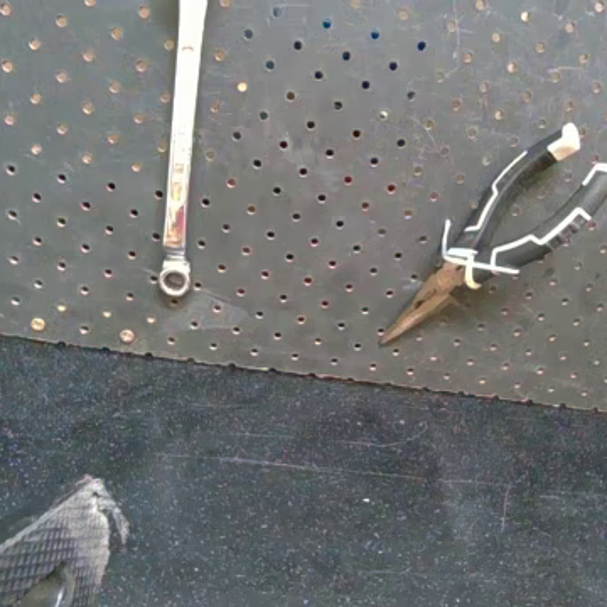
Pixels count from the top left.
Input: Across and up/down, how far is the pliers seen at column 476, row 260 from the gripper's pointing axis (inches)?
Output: right: 2.2 in and down: 1.8 in
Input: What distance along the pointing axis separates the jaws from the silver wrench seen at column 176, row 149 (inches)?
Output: 8.7 in
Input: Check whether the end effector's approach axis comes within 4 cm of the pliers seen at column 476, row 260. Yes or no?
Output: no
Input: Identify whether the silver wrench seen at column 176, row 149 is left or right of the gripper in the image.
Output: left
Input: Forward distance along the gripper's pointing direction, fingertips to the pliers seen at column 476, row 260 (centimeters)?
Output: 23.5 cm
